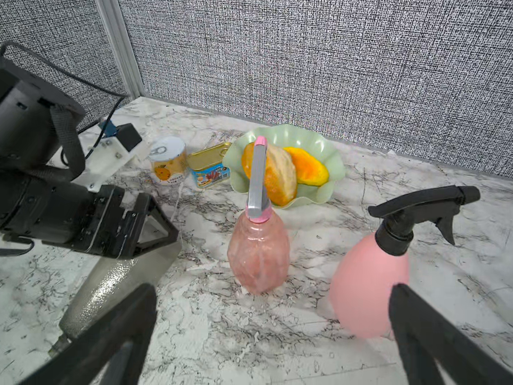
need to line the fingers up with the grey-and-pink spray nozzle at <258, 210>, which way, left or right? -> left
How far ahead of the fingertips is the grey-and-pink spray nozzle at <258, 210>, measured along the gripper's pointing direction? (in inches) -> 5.7 in
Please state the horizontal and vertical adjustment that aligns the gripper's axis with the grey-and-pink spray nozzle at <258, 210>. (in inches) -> 0.8 in to the left and 2.6 in down
